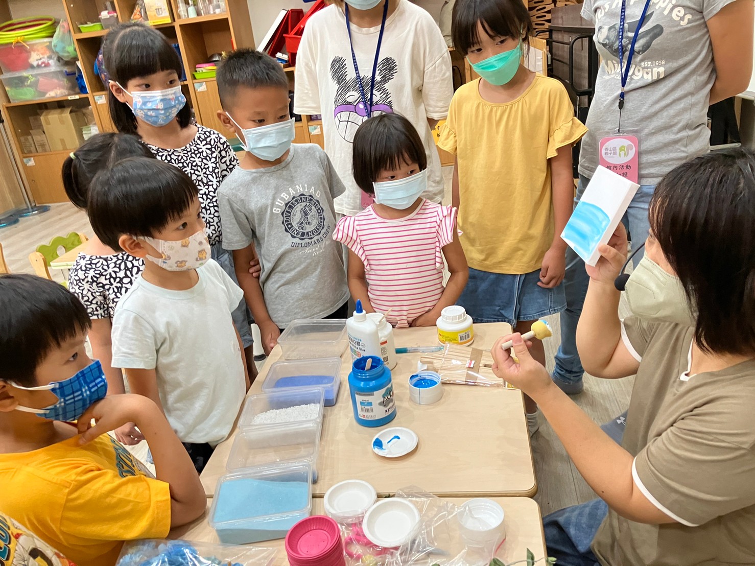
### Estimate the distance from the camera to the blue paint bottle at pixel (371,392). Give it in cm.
114.1

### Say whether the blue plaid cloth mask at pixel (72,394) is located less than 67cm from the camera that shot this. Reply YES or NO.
NO.

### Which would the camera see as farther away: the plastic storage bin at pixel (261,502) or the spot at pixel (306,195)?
spot at pixel (306,195)

